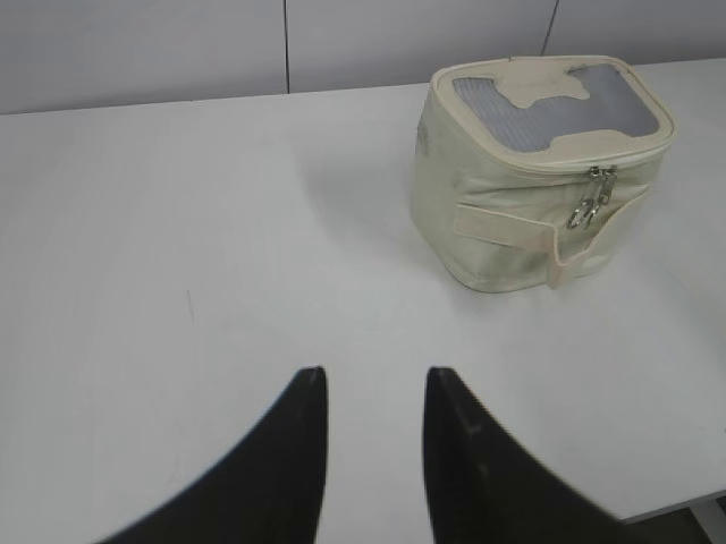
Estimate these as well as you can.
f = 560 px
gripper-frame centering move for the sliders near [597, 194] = 16.6 cm to the right / 3.0 cm down
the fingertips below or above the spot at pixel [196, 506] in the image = above
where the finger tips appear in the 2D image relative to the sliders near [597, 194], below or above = below
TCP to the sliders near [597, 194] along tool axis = 29.9 cm
